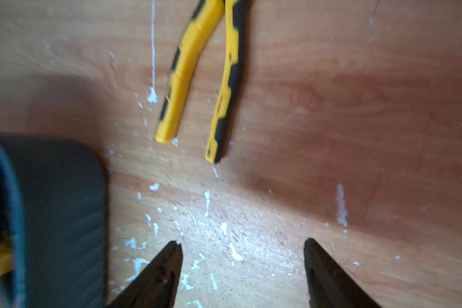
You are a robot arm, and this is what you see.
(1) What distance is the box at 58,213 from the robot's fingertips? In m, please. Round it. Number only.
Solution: 0.14
